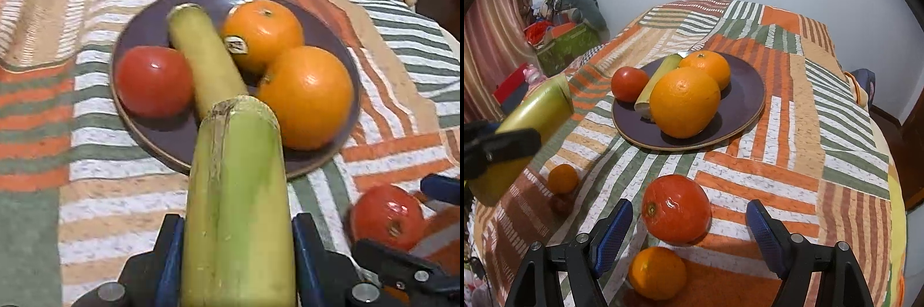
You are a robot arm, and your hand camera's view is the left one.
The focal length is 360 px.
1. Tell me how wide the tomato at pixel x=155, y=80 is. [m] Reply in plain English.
The real-world width of the tomato at pixel x=155, y=80 is close to 0.049 metres.
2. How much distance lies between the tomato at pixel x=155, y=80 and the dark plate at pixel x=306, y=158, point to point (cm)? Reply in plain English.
The direct distance between the tomato at pixel x=155, y=80 and the dark plate at pixel x=306, y=158 works out to 11.1 centimetres.
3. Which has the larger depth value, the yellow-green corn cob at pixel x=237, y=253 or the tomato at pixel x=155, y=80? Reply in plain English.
Depth comparison of the yellow-green corn cob at pixel x=237, y=253 and the tomato at pixel x=155, y=80: the farther is the tomato.
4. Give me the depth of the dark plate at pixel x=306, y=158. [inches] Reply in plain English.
In camera coordinates, the dark plate at pixel x=306, y=158 has a depth of 9.4 inches.
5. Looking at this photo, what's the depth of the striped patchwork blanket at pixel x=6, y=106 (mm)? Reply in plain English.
The depth of the striped patchwork blanket at pixel x=6, y=106 is 229 millimetres.
